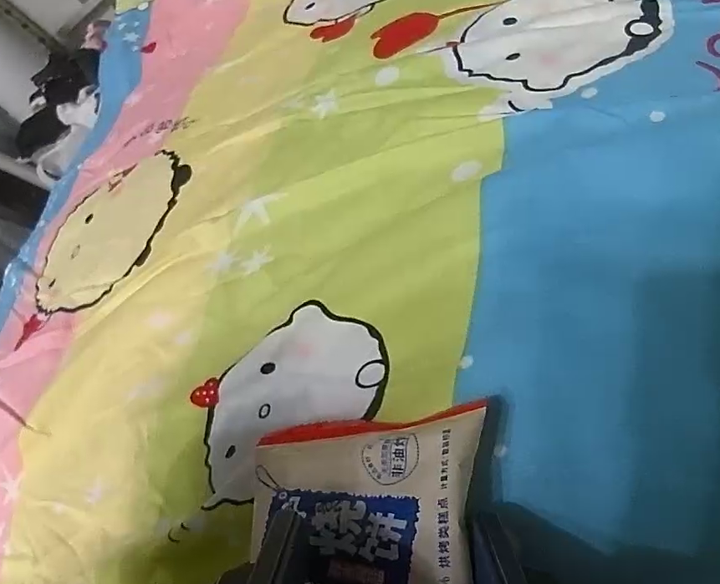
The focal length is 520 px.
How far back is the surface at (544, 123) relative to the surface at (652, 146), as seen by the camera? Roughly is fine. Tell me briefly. Around 29 mm, I think.
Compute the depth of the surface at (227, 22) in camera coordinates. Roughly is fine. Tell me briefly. About 432 mm.
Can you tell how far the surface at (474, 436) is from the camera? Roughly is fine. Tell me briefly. I'd say 113 mm.
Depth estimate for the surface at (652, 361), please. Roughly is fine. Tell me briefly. Its depth is about 111 mm.
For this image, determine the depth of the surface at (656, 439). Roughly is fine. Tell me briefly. Around 100 mm.
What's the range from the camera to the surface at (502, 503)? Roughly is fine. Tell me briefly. Roughly 111 mm from the viewpoint.
